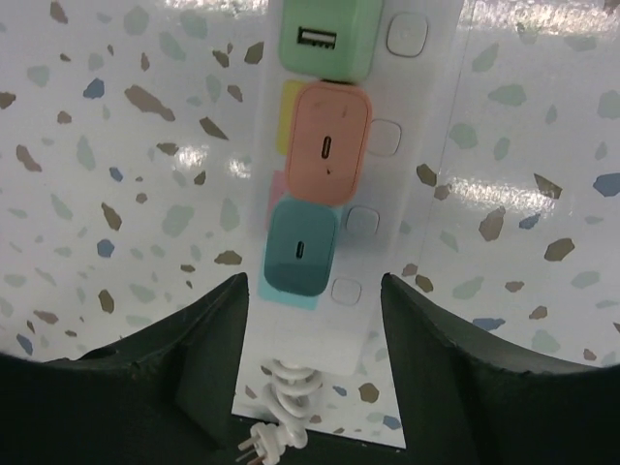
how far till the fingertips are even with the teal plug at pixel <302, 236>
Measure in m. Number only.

0.012

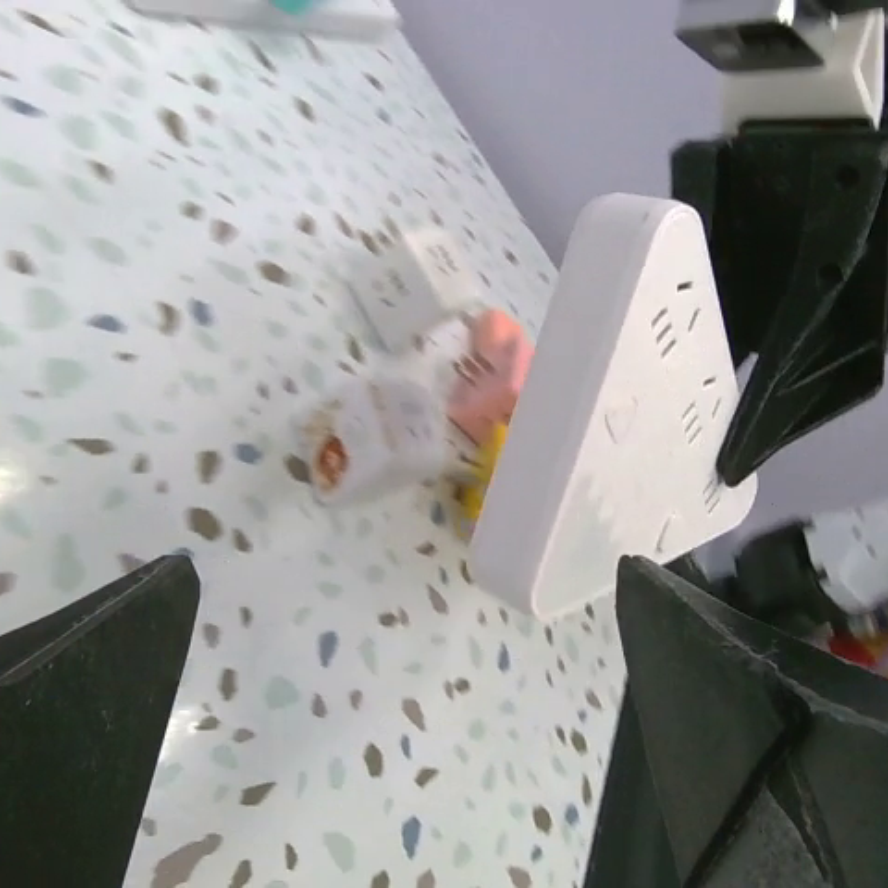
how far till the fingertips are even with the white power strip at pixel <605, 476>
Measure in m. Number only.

0.062

